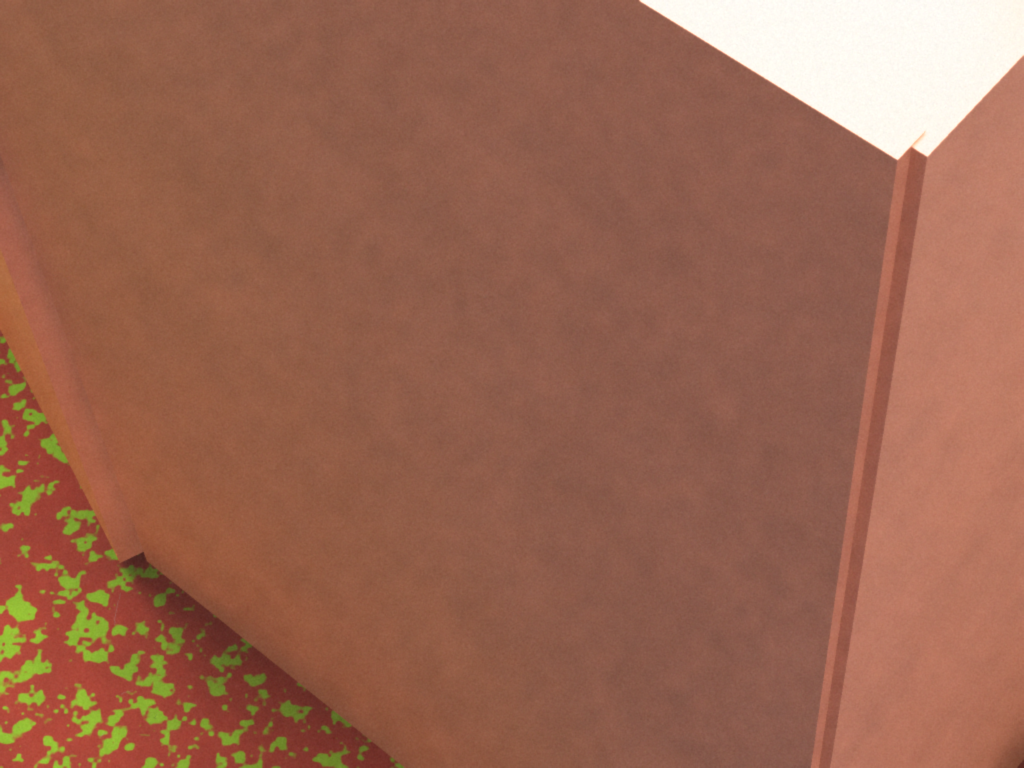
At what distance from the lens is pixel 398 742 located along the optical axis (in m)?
0.952

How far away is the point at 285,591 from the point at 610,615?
0.782 feet

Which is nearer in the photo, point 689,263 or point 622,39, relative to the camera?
point 622,39

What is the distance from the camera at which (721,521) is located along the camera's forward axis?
607 mm

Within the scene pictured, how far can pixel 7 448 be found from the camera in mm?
1056

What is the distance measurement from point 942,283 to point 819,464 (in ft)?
0.212

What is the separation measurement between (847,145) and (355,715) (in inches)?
21.82

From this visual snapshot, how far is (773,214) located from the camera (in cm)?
49.0

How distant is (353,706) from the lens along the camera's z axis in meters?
0.960

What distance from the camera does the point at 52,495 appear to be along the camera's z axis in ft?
3.421

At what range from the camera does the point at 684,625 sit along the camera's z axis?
0.670 metres

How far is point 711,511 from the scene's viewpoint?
607 mm

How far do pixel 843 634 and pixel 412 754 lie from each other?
1.195 feet

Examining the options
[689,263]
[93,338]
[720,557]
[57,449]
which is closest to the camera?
[689,263]

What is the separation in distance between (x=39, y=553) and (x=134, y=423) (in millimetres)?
154

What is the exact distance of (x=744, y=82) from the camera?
464 mm

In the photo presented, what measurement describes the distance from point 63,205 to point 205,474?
0.444 feet

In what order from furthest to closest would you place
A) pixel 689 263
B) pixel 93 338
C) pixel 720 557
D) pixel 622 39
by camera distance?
pixel 93 338
pixel 720 557
pixel 689 263
pixel 622 39

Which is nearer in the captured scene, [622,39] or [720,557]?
[622,39]

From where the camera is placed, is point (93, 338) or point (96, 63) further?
point (93, 338)

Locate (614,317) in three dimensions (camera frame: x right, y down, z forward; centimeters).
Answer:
(2.3, -1.5, 57.0)

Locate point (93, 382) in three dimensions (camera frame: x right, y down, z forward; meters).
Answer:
(-0.150, -0.001, 0.897)

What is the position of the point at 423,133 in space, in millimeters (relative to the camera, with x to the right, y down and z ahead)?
(-20, -57, 572)
